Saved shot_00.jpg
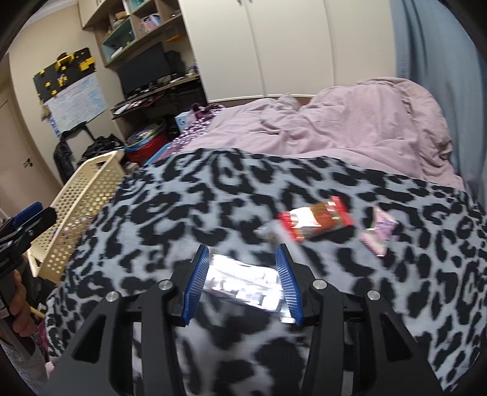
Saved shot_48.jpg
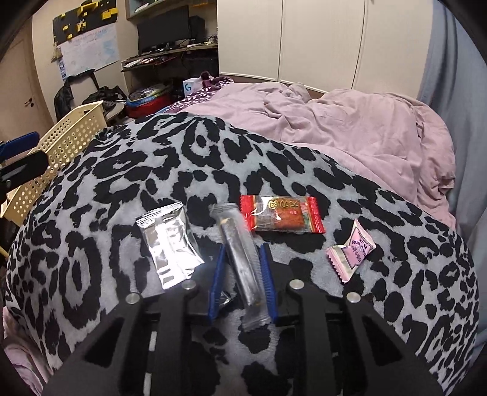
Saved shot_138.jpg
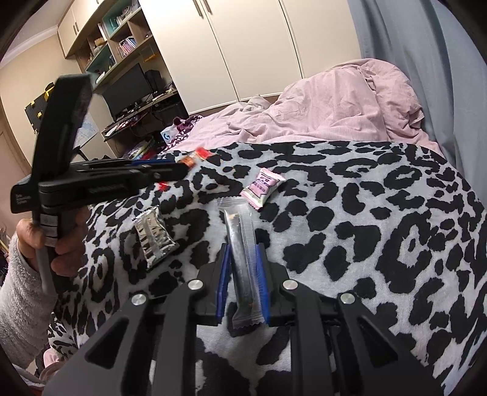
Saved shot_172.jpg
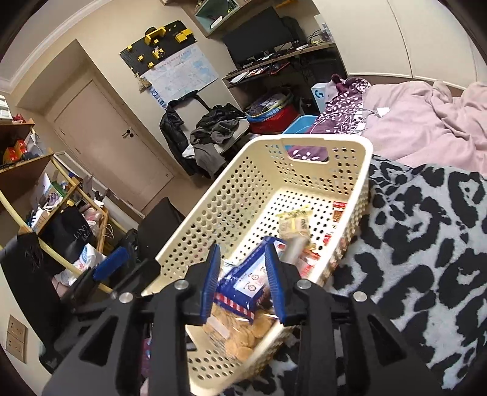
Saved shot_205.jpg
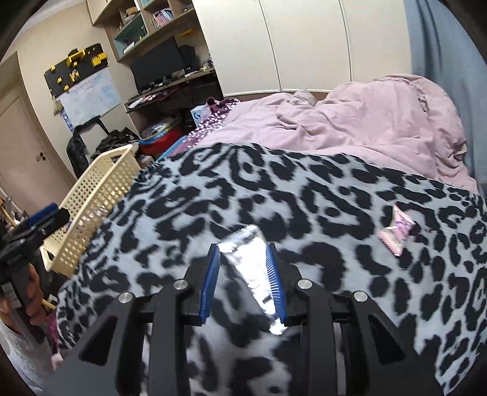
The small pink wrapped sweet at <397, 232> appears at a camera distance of 122 millimetres.
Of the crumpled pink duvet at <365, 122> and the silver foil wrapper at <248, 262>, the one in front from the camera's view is the silver foil wrapper.
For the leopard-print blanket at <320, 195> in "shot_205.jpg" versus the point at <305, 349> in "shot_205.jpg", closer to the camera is the point at <305, 349> in "shot_205.jpg".
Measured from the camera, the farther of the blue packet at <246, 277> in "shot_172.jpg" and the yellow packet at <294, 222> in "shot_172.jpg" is the yellow packet.
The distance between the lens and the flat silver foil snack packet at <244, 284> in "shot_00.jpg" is 132 millimetres.
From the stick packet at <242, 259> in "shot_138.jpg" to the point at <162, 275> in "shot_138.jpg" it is 94 millimetres.
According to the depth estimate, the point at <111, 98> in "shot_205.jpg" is 1580 millimetres from the camera.
